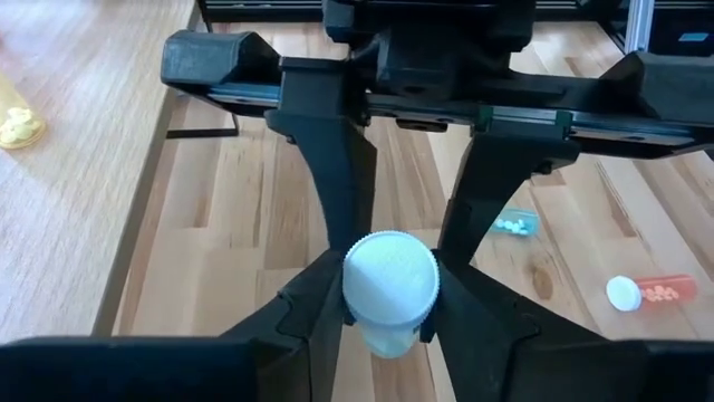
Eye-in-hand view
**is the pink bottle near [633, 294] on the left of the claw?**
No

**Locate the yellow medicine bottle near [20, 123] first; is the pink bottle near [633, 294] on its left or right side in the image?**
right

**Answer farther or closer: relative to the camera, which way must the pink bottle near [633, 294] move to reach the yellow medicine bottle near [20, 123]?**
closer

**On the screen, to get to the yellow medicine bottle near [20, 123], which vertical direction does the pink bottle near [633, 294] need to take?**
up

